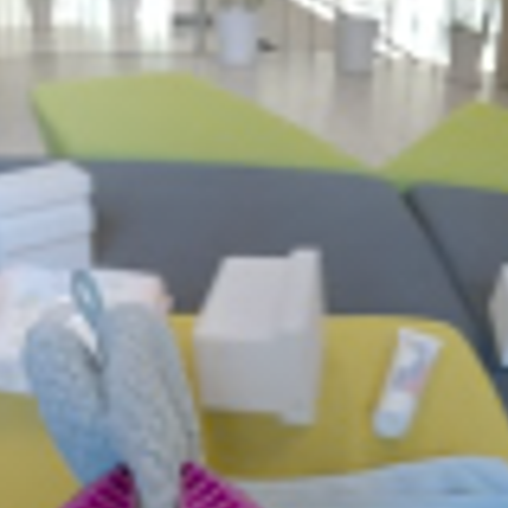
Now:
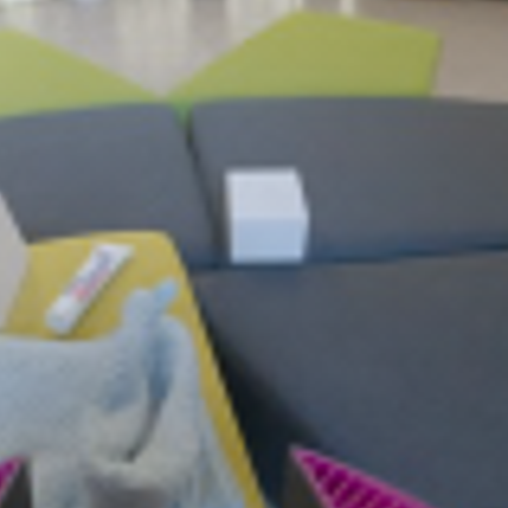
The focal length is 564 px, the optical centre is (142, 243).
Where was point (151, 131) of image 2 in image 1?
[380, 206]
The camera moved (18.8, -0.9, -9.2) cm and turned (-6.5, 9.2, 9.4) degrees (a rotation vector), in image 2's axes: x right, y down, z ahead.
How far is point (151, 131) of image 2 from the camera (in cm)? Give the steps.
Same point in image 1: (380, 206)
Lens distortion: too large to triangulate
Depth ~ 89.8 cm
